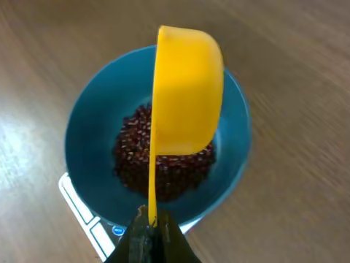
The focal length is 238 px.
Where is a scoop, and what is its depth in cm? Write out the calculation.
Position in the image: (186, 87)
Endpoints: (151, 126), (214, 130)
Apparent span = √((214 − 151)² + (130 − 126)²) = 63 px
True span ≈ 2.7 cm
Depth = focal length × true span ÷ apparent span = 238 × 2.7 ÷ 63 = 10.2 cm
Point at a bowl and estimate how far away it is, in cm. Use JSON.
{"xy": [87, 116], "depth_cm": 24.8}
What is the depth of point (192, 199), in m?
0.23
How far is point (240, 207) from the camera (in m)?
0.26
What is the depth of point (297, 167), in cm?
26.1
